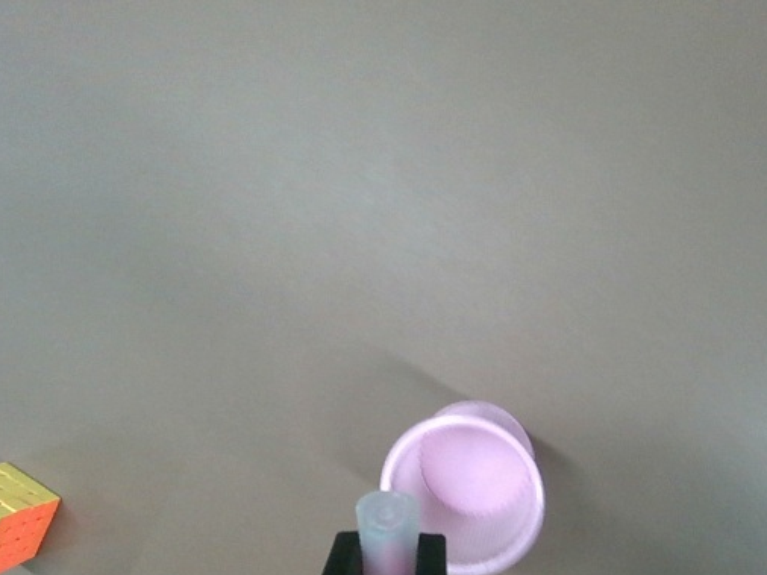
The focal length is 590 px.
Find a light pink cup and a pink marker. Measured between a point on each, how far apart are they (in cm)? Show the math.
Light pink cup: pixel (463, 461), depth ~ 41.2 cm
Pink marker: pixel (385, 512), depth ~ 14.8 cm
Offset in the image plane ~ 4.6 cm
Depth offset = 41.2 - 14.8 = 26.4 cm
Straight-line distance = sqrt(offset in the image plane**2 + depth offset**2) = sqrt(4.6**2 + 26.4**2) = 26.8 cm
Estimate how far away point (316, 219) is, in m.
0.424
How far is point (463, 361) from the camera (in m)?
0.413
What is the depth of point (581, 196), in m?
0.391
